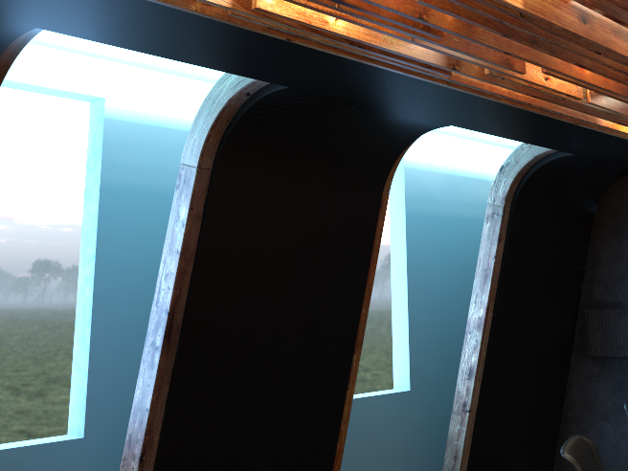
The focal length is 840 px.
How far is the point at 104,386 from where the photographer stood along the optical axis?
19.4 ft

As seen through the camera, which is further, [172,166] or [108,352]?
[172,166]

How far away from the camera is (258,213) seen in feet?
17.7

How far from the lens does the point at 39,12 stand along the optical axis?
3.42m

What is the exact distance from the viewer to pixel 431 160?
8.60 meters

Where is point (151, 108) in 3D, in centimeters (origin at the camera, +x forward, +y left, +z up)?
(623, 120, 93)

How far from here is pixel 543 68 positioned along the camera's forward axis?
3905 millimetres

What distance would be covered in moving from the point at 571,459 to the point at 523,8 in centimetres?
199

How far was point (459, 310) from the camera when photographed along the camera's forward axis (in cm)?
876

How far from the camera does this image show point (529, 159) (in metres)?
7.16

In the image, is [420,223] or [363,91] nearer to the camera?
[363,91]

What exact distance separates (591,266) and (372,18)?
6.08 meters

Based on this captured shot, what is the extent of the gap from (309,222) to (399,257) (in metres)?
2.71

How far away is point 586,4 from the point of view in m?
2.92

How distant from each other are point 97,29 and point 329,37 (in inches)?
41.3

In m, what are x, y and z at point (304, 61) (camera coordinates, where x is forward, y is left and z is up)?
(4.14, 0.05, 0.86)

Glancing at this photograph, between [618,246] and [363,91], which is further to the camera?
[618,246]

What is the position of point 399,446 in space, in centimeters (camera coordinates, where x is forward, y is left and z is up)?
(797, -78, -186)

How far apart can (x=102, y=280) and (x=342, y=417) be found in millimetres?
1954

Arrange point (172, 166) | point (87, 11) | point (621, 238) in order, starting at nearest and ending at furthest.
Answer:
point (87, 11) → point (172, 166) → point (621, 238)

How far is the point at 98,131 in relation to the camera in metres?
5.99

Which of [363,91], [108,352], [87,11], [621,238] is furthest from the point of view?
[621,238]

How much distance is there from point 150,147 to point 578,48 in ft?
11.6
